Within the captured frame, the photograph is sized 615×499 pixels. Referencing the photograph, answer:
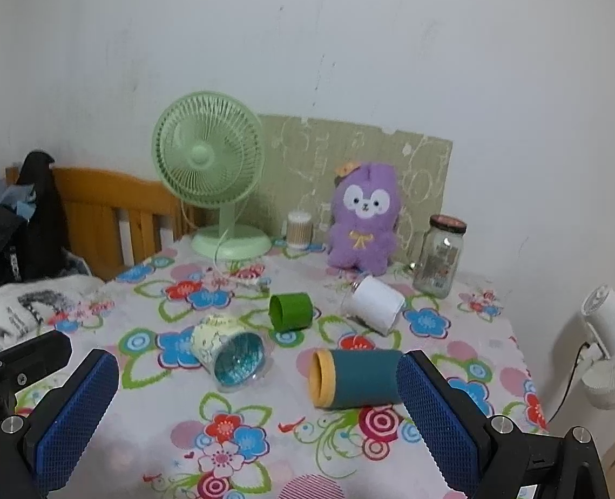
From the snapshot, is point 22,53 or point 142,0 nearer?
point 142,0

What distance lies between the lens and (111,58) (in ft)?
2.326

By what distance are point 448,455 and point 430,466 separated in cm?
26.2

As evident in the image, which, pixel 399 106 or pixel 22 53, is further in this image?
pixel 22 53

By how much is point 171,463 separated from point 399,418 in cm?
24.1

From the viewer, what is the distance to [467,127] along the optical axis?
0.606 metres

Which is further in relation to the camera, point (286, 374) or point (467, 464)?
point (286, 374)

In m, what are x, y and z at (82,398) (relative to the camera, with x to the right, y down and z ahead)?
(-0.061, 0.042, 0.070)

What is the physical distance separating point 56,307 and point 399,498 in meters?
0.695

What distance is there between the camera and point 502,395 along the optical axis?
35.9cm

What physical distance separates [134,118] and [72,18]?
0.495 metres

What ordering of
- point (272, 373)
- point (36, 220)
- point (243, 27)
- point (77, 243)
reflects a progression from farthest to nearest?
point (77, 243) → point (36, 220) → point (243, 27) → point (272, 373)

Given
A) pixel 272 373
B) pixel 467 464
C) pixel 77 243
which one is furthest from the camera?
pixel 77 243

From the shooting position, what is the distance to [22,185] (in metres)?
0.842

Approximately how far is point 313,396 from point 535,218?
2.051 ft

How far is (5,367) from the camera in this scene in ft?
0.261

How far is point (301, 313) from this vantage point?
443 millimetres

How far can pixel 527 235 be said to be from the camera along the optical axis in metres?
0.639

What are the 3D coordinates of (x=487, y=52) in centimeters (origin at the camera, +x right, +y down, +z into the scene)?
(39.6, -40.8, 53.3)

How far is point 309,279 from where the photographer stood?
2.010ft

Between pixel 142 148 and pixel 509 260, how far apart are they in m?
0.962

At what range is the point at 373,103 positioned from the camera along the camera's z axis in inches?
25.12

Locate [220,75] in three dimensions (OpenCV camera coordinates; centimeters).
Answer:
(-19.0, -40.8, 68.1)
